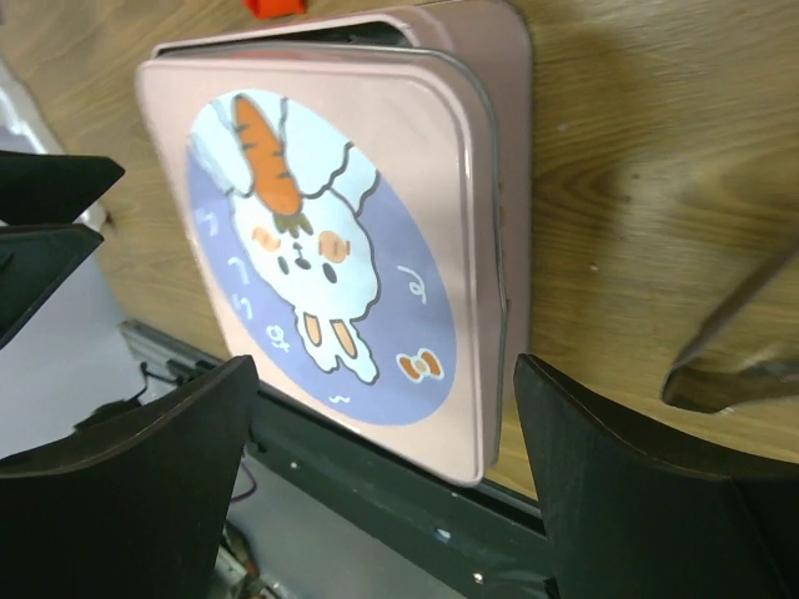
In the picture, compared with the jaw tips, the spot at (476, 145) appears higher.
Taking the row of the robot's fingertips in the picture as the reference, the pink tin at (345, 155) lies above it.
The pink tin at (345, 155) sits 7.0 centimetres from the gripper's fingertips.
